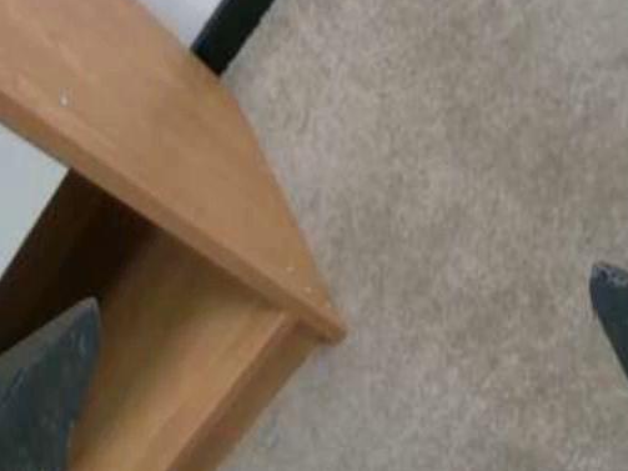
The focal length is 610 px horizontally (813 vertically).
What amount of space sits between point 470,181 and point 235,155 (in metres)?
0.222

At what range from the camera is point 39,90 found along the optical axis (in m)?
0.351

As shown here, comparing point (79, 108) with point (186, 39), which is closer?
point (79, 108)

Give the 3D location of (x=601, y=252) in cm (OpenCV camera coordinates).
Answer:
(20.7, 1.0, 44.3)

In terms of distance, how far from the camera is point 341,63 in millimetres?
660

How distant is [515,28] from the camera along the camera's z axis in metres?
0.545

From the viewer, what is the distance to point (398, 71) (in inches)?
23.99

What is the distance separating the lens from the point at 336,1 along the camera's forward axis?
693mm

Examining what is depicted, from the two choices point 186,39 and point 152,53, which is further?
point 186,39

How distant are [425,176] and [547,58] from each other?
126mm

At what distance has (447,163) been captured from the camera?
1.783 ft

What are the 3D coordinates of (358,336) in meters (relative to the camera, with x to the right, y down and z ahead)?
(0.039, 0.067, 0.542)

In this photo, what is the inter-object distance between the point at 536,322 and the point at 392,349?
12.0 cm

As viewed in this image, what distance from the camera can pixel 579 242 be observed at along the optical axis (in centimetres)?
45.4

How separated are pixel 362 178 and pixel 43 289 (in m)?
0.426

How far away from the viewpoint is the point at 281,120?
68.8 centimetres

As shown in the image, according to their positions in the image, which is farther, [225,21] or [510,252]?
[225,21]

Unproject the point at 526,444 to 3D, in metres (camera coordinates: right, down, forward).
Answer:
(0.150, 0.111, 0.434)

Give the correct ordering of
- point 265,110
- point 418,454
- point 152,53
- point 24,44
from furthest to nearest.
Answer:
point 265,110
point 152,53
point 418,454
point 24,44

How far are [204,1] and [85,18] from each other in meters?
0.277

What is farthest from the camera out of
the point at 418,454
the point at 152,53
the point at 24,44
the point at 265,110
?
the point at 265,110

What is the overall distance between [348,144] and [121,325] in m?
0.277

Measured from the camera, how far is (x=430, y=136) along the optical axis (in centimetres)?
56.3
